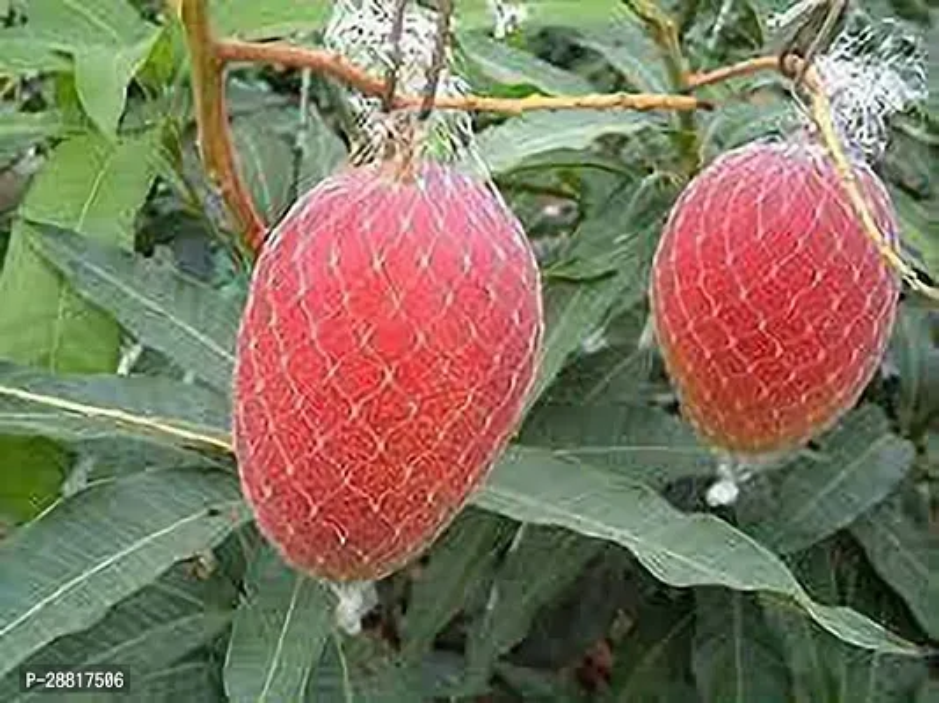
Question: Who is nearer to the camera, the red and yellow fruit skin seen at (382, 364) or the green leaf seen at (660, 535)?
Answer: the red and yellow fruit skin

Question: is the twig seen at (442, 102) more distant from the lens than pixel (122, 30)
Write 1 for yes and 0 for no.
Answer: 0

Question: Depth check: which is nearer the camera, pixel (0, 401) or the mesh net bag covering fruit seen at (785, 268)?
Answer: the mesh net bag covering fruit seen at (785, 268)

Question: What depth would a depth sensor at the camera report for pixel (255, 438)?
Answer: around 1020 millimeters

